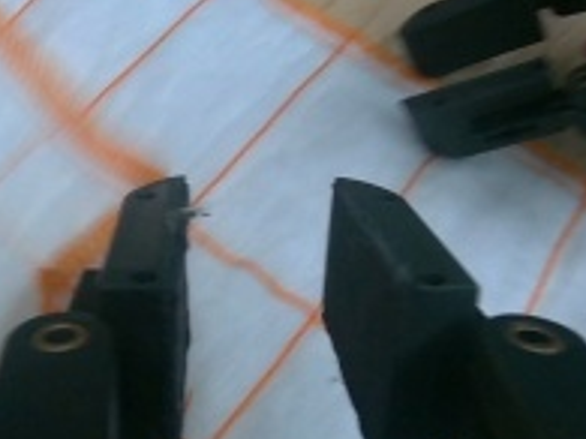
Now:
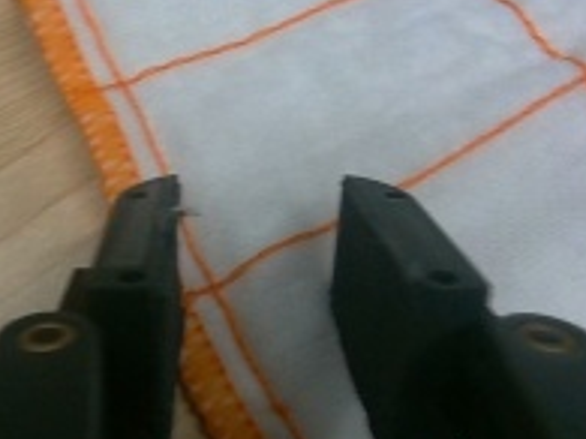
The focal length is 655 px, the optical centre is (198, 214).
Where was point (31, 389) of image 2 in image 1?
on the gripper
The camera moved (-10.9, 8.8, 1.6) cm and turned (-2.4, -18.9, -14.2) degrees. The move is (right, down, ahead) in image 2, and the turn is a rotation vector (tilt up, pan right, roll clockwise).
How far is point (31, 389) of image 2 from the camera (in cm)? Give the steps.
In image 1: it moves with the camera, so can't triangulate
Depth by eye ≈ 6.4 cm
